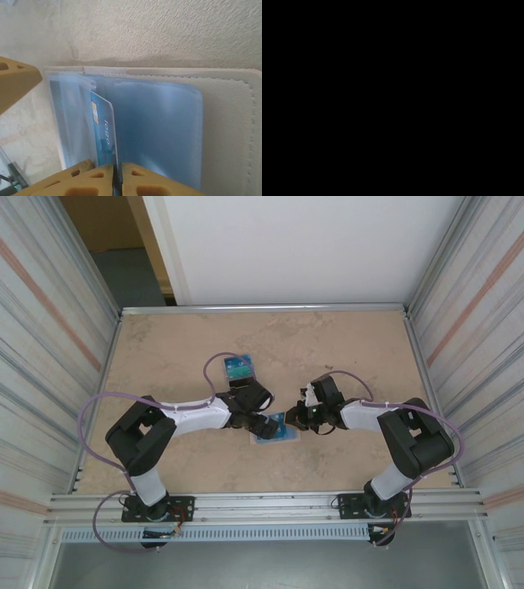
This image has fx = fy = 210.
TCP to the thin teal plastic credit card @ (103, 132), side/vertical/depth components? 0.8 cm left, 0.7 cm up and 2.2 cm forward.
